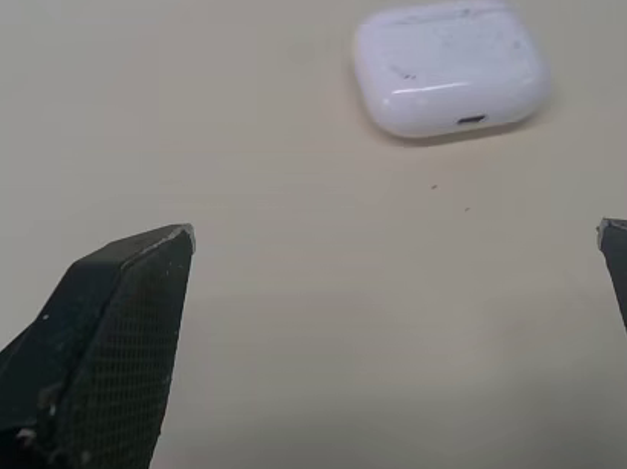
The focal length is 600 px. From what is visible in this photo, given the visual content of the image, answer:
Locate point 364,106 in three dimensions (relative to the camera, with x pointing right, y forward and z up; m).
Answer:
(0.015, 0.168, 0.036)

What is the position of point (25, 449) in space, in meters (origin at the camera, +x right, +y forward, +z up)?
(-0.027, 0.059, -0.020)

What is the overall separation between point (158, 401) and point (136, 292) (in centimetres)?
1.7

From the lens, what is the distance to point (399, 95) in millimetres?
148

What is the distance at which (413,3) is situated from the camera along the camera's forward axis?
18.7 centimetres

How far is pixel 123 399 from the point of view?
7.2 centimetres

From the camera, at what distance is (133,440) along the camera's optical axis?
7.5cm

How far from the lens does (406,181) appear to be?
153 mm

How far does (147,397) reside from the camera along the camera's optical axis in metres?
0.080

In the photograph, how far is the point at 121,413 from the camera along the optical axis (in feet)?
0.236

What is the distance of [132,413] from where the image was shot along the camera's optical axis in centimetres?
7.5

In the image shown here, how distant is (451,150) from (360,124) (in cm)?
2.6

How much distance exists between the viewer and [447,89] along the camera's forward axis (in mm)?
146

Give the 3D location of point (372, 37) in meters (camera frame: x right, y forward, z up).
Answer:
(0.016, 0.156, 0.052)

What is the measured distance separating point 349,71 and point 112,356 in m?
0.126

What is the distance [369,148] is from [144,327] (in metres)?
0.095
